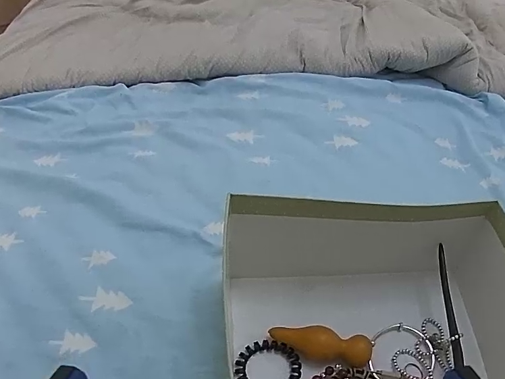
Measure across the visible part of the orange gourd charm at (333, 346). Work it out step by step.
Real size ≈ 8.8 cm
Edges: (267, 333), (371, 354)
Size in pixels = √((371 − 267)² + (354 − 333)²) = 106 px
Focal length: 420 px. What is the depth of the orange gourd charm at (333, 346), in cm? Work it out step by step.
Depth = focal length × real size ÷ size in pixels = 420 × 8.8 ÷ 106 = 34.9 cm
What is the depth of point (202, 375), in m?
0.321
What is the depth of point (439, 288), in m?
0.390
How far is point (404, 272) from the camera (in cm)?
39.5
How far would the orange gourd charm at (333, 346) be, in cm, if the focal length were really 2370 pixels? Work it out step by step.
Depth = focal length × real size ÷ size in pixels = 2370 × 8.8 ÷ 106 = 196.8 cm
